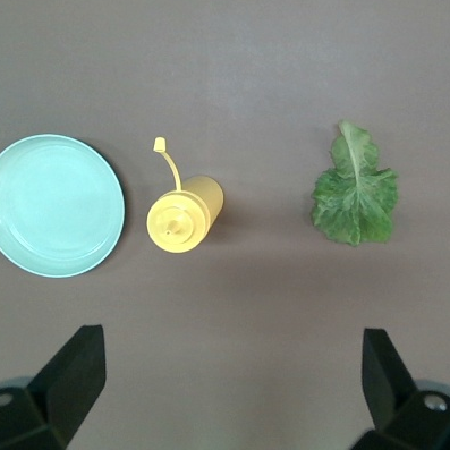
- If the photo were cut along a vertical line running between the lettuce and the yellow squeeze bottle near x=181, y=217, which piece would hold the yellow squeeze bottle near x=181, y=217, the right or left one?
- left
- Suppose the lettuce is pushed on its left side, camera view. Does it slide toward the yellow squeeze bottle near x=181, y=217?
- no
